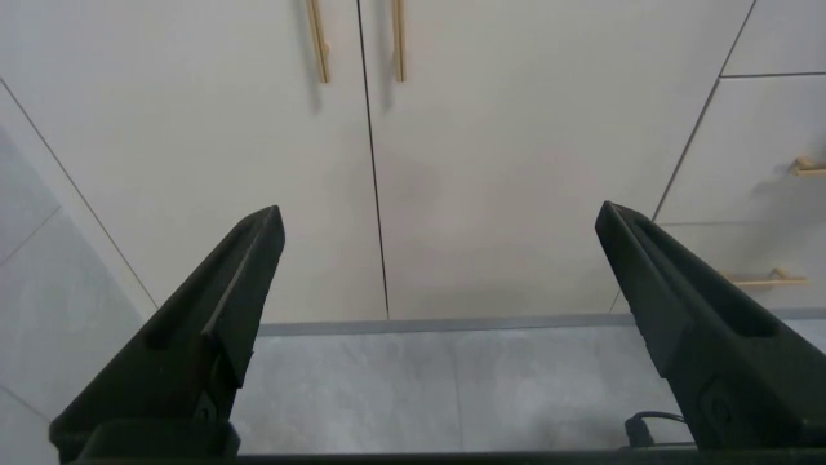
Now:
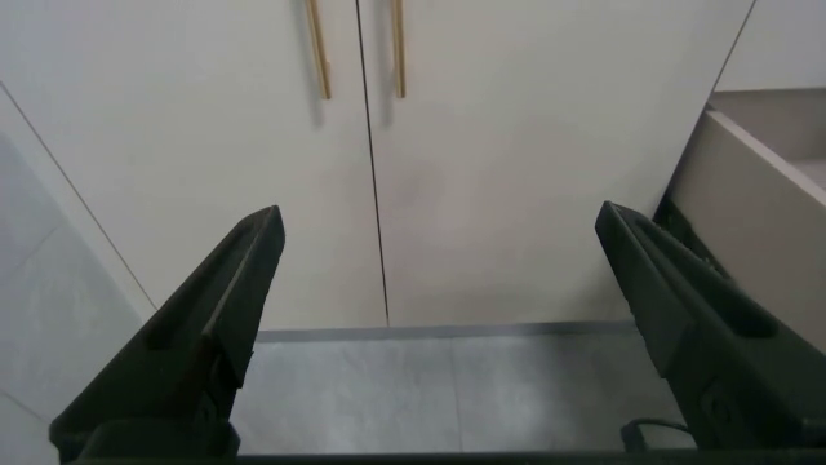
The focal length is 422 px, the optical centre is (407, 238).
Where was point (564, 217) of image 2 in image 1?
[567, 208]
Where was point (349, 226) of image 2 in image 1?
[348, 218]
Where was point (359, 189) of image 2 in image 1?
[358, 180]
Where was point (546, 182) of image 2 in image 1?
[548, 173]
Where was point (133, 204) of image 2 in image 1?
[129, 197]
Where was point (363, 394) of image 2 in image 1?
[363, 388]
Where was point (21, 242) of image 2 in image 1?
[15, 235]
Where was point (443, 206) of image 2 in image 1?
[444, 197]
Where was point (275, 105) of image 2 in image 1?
[272, 94]
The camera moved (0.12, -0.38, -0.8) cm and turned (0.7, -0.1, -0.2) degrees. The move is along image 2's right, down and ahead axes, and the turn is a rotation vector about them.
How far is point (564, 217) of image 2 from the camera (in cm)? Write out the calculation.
Match in image 1: (567, 208)
Lens distortion: small
Without the rotation = (567, 208) rotated by (-0.7, 0.1, 0.2) degrees = (568, 214)
Shift in x = 568 - 564 = 4 px, too small to triangulate
Estimated depth ≈ 59.7 cm
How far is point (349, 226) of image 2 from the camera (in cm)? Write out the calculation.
Match in image 1: (348, 218)
Lens distortion: small
Without the rotation = (348, 218) rotated by (-0.7, 0.1, 0.2) degrees = (349, 223)
Shift in y = 223 - 226 = -3 px, too small to triangulate
Estimated depth ≈ 60.4 cm
